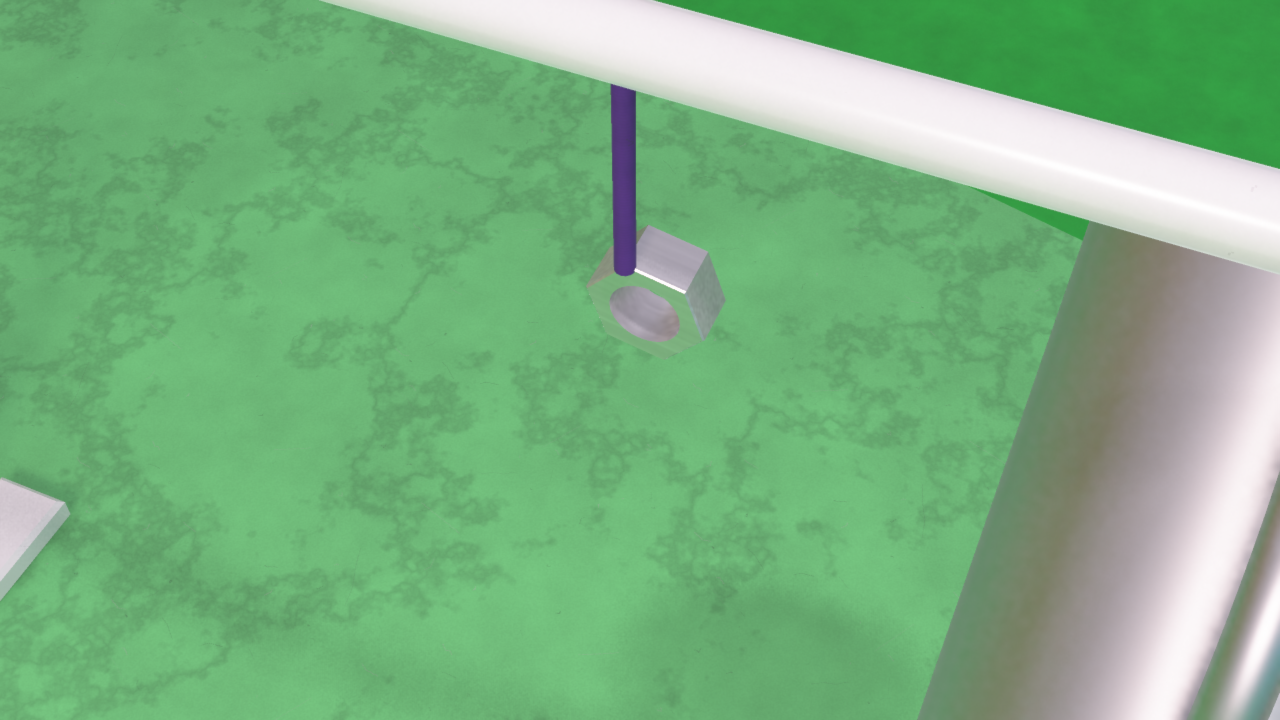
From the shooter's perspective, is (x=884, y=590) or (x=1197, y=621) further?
(x=884, y=590)

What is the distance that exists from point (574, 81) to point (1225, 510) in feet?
1.946

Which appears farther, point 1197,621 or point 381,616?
point 381,616

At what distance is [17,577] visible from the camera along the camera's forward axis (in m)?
0.621

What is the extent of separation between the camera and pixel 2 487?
0.637m

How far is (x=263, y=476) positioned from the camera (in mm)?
656

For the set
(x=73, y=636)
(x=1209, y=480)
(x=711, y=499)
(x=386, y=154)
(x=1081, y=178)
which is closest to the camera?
(x=1081, y=178)

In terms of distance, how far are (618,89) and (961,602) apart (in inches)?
4.84

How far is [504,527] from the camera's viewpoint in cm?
64.0

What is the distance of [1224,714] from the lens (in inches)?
8.86

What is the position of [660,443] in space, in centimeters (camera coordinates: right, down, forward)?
(0.8, 3.4, 66.6)

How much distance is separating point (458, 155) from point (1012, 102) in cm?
58.1

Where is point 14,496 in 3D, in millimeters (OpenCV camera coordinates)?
(-242, 53, 634)

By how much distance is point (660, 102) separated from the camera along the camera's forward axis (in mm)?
803

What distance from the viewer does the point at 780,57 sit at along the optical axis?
223 millimetres

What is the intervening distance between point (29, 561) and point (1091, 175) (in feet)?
1.691

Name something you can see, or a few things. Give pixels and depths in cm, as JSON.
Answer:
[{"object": "nut", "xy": [667, 277], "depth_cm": 27.0}]

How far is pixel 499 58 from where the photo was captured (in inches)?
32.49
